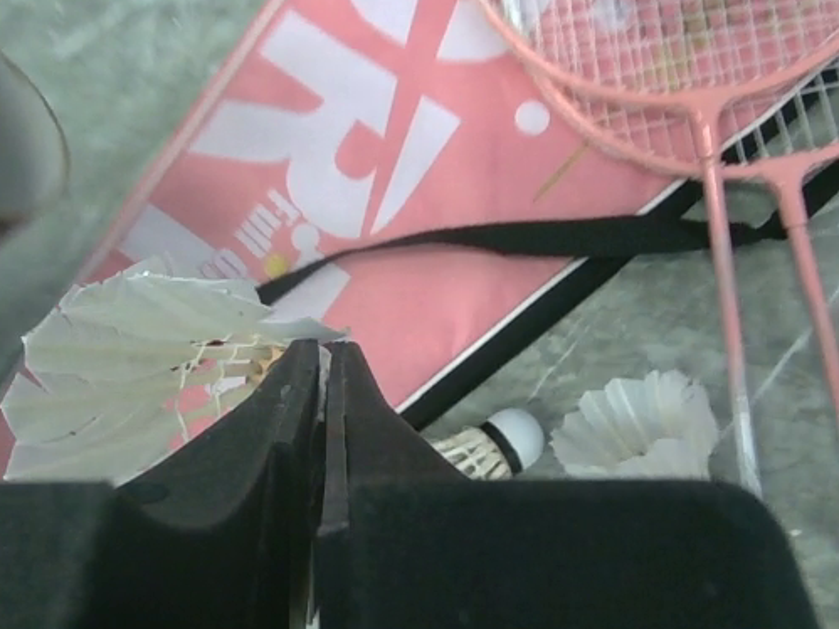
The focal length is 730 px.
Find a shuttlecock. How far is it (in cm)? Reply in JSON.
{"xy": [643, 431], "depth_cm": 32.7}
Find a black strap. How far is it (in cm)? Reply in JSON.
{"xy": [612, 237], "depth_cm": 32.2}
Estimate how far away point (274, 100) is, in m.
0.351
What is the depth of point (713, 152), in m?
0.310
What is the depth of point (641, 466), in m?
0.322
